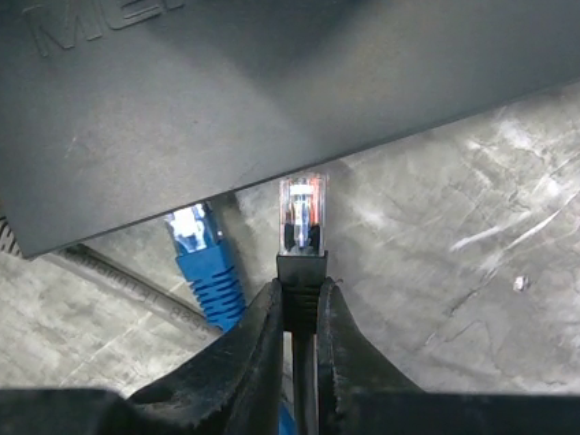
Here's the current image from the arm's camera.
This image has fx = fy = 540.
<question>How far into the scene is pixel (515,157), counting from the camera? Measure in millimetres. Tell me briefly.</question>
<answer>In this image, the depth of pixel (515,157) is roughly 147 mm.</answer>
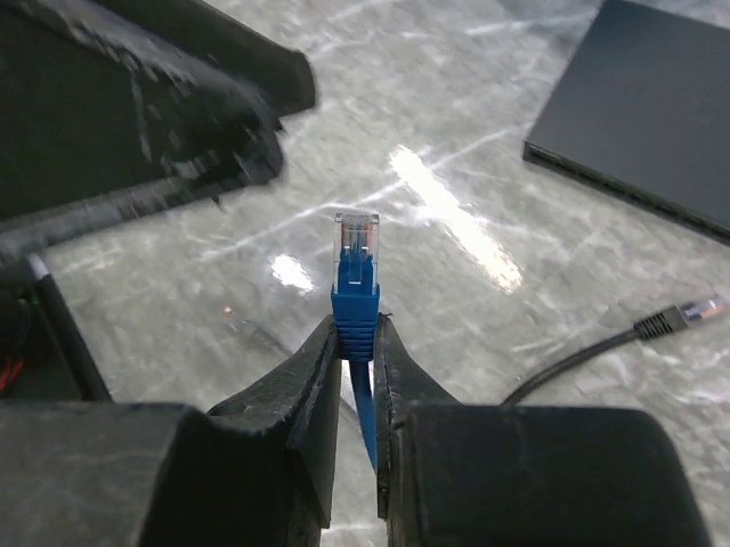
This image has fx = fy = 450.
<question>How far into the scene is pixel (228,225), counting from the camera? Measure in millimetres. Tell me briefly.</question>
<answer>In this image, the depth of pixel (228,225) is roughly 328 mm.</answer>
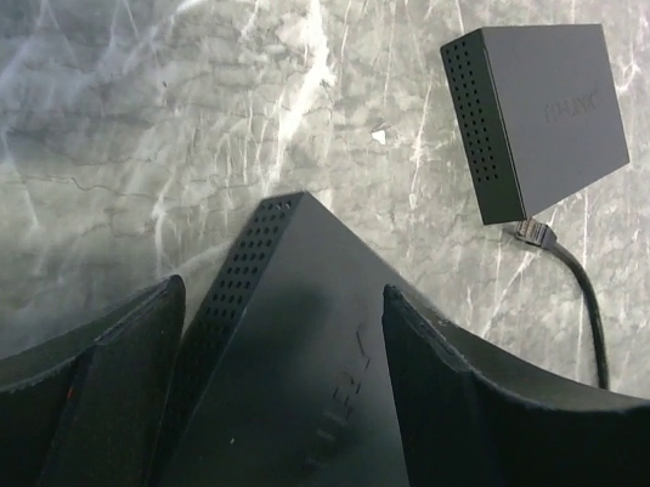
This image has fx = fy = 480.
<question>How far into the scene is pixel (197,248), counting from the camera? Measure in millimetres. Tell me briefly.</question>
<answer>In this image, the depth of pixel (197,248) is roughly 158 mm.</answer>
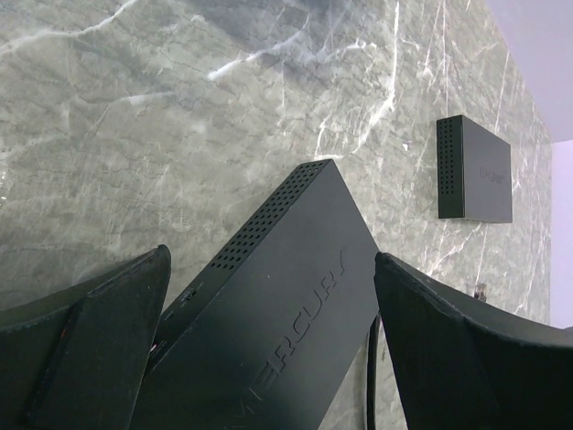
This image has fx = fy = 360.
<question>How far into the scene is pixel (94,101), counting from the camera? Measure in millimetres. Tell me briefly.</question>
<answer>In this image, the depth of pixel (94,101) is roughly 140 mm.</answer>
